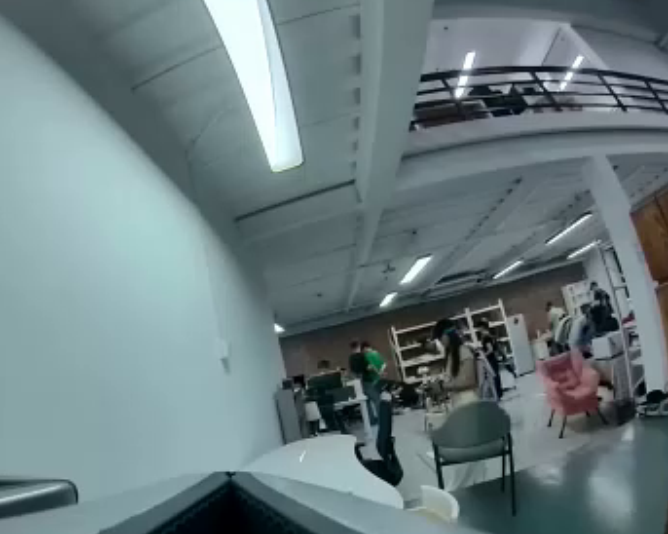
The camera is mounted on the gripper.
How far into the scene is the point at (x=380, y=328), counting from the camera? Roughly 5607 millimetres
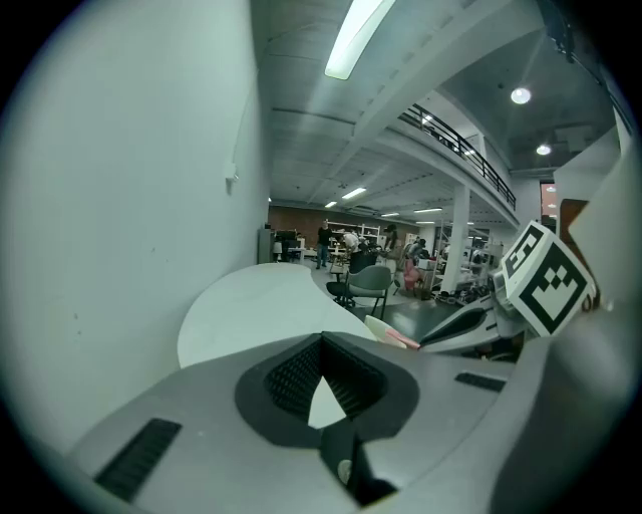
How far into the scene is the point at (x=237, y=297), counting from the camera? Roughly 552 millimetres
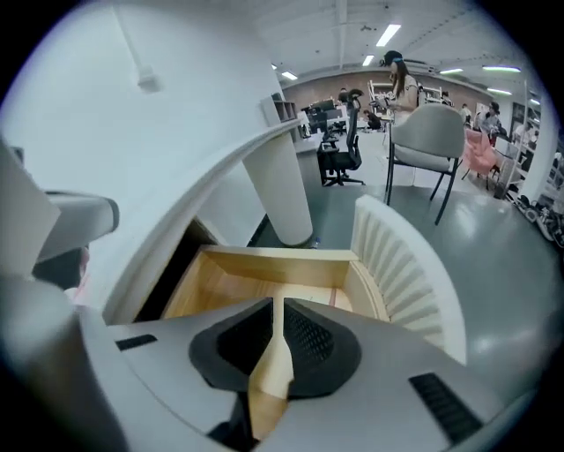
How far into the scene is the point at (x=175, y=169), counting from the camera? Roughly 532 millimetres
